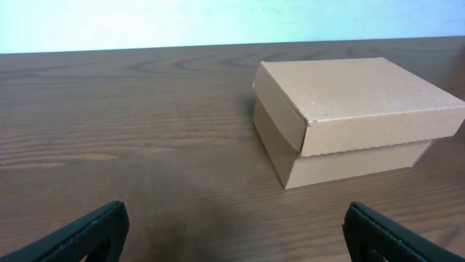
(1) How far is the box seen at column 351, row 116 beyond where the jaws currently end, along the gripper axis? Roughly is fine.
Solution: 134mm
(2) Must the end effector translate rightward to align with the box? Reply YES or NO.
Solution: YES
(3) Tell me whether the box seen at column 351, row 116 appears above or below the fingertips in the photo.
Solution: above
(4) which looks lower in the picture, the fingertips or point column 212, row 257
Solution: point column 212, row 257
